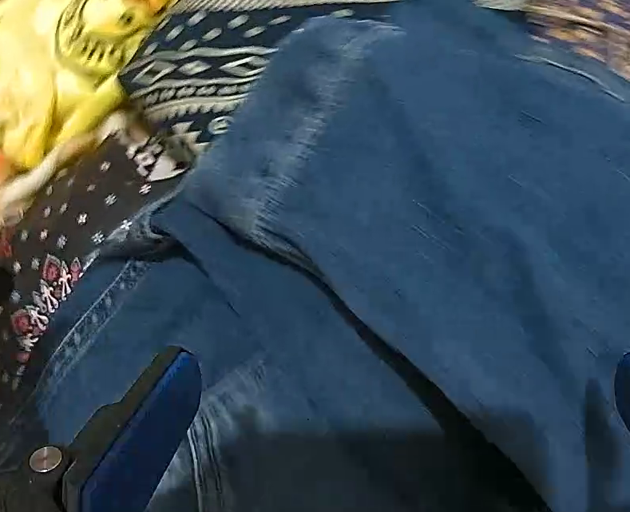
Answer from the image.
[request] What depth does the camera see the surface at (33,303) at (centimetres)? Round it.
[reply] Around 23 cm
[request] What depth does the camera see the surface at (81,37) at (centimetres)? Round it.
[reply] Around 30 cm
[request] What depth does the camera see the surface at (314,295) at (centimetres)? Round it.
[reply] Around 19 cm
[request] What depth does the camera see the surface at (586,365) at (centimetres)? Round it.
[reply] Around 15 cm
